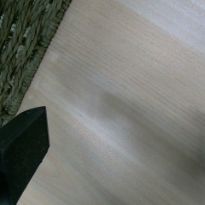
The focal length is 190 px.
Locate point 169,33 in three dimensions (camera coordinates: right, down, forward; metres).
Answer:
(0.042, -0.043, 0.113)

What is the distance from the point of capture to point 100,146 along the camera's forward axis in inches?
5.48

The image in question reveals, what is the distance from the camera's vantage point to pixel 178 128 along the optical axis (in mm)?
119

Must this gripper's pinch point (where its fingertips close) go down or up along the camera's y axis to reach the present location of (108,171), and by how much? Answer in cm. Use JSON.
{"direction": "down", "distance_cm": 4.6}

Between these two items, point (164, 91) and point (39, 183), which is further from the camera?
point (39, 183)

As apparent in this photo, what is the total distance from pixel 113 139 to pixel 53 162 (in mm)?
57

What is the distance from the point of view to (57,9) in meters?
0.124

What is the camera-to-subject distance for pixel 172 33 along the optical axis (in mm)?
112

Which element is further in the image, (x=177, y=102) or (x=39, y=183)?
(x=39, y=183)

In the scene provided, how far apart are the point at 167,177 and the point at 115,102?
0.207 feet

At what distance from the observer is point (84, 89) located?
0.448 ft

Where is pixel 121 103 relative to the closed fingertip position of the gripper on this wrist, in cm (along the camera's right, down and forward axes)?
(-0.2, -0.6, 1.8)

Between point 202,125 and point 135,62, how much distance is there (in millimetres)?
59

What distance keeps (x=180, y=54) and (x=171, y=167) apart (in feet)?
0.248

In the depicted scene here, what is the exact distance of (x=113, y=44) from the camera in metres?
0.125

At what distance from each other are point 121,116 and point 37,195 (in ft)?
0.350

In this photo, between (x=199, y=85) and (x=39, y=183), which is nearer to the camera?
(x=199, y=85)

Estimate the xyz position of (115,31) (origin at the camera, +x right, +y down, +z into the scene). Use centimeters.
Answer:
(0.9, -4.8, 12.3)

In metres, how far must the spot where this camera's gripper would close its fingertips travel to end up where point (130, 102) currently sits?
0.017

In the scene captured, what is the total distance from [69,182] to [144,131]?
0.251 ft

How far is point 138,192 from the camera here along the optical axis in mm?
134

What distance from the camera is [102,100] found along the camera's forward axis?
13.4 cm

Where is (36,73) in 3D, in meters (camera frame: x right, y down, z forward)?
(-0.051, -0.023, 0.148)

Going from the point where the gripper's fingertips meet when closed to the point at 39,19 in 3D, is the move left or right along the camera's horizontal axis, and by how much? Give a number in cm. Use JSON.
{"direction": "left", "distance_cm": 5.5}

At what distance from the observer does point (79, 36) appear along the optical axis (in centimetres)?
13.2
